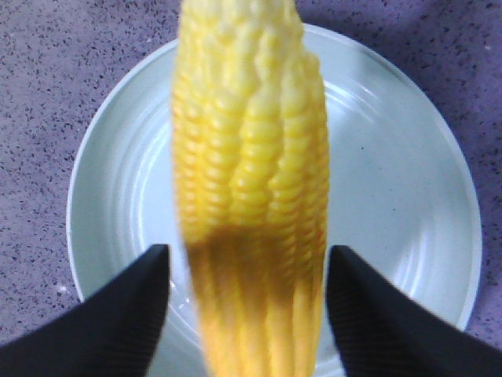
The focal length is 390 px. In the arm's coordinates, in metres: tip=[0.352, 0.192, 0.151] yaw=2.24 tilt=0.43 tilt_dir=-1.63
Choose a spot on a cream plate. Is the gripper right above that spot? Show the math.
Cream plate: pixel (403, 203)
Where the gripper would land: (251, 272)
Gap right in the image: about 0.047 m
Gap up in the image: about 0.014 m
Image right, in the arm's axes = (cos(yaw), sin(yaw)) = (cos(2.24), sin(2.24)) = (-0.620, 0.784)
Image up, in the arm's axes = (-sin(yaw), cos(yaw)) = (-0.784, -0.620)
Move = gap right * image right + gap up * image up = 0.047 * (-0.620, 0.784) + 0.014 * (-0.784, -0.620) = (-0.040, 0.028) m
Target = tip + move = (0.352, 0.192) + (-0.040, 0.028) = (0.312, 0.220) m
Length of the move = sqrt((-0.040)^2 + 0.028^2) = 0.049 m
Lined up (within 0.02 m)? 0.049 >= 0.02, so no
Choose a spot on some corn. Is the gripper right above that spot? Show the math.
Corn: pixel (249, 131)
Where the gripper would land: (251, 272)
Gap right in the image: about 0.006 m
Gap up in the image: about 0.042 m
Image right, in the arm's axes = (cos(yaw), sin(yaw)) = (cos(2.24), sin(2.24)) = (-0.620, 0.784)
Image up, in the arm's axes = (-sin(yaw), cos(yaw)) = (-0.784, -0.620)
Move = gap right * image right + gap up * image up = 0.006 * (-0.620, 0.784) + 0.042 * (-0.784, -0.620) = (-0.037, -0.021) m
Target = tip + move = (0.352, 0.192) + (-0.037, -0.021) = (0.315, 0.171) m
Length of the move = sqrt((-0.037)^2 + (-0.021)^2) = 0.043 m
Lined up (within 0.02 m)? 0.043 >= 0.02, so no
